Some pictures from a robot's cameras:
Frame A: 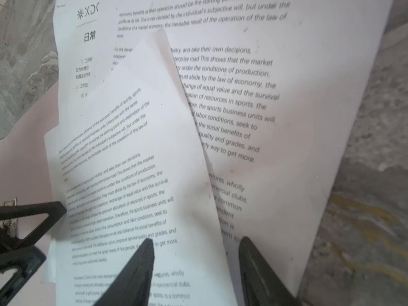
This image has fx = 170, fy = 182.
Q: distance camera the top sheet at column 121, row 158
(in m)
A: about 0.145 metres
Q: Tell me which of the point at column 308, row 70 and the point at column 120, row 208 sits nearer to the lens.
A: the point at column 308, row 70
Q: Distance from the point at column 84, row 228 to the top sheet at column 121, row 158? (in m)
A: about 0.082 metres
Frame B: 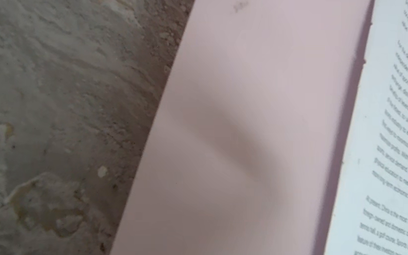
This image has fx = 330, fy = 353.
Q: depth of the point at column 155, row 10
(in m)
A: about 0.127 metres
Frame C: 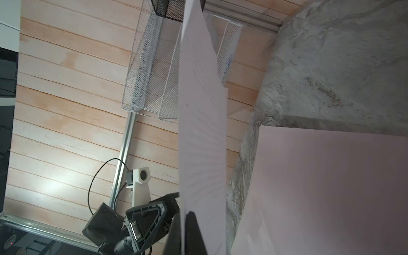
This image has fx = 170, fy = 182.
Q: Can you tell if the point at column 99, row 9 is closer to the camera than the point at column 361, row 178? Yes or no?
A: no
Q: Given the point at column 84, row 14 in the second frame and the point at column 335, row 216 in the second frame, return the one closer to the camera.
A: the point at column 84, row 14 in the second frame
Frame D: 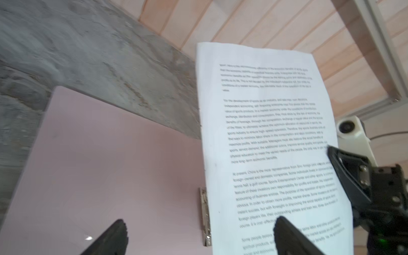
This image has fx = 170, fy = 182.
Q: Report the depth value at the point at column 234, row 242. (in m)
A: about 0.161 metres
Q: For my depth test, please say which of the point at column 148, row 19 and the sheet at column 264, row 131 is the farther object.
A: the point at column 148, row 19
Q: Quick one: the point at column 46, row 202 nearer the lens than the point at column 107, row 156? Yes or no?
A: yes
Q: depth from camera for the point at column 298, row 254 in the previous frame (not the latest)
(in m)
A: about 0.286 metres
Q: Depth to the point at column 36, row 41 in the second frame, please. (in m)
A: about 0.104 metres
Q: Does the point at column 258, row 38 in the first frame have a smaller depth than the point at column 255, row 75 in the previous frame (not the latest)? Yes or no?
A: yes
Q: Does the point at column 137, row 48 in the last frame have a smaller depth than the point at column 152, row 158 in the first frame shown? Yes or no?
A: no
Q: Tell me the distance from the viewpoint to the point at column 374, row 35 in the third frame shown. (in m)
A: about 0.277 metres
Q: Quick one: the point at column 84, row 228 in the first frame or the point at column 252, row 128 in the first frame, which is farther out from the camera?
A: the point at column 84, row 228 in the first frame
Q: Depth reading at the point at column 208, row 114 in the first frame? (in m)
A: about 0.111 metres
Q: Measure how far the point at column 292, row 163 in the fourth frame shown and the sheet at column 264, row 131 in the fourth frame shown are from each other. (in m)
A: about 0.049 metres
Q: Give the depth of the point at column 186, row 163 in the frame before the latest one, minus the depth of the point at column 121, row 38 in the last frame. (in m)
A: -0.308 metres
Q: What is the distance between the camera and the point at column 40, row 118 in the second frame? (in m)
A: about 0.103 metres
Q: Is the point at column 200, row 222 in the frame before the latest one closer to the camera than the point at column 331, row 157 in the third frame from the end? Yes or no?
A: yes
